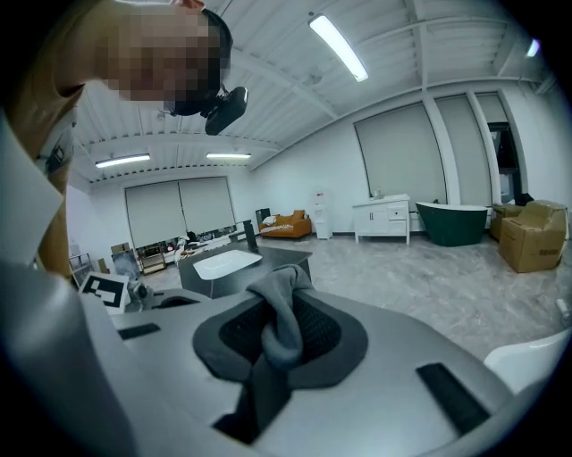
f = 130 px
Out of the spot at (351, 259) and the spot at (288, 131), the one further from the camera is the spot at (288, 131).
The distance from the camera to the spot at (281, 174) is 416cm.
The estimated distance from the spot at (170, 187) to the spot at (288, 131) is 397cm.
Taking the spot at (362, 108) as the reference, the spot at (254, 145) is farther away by 120cm.
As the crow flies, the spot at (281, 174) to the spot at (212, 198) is 254cm.
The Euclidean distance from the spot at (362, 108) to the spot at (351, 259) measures 287cm.
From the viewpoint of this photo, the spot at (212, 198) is 437cm away.
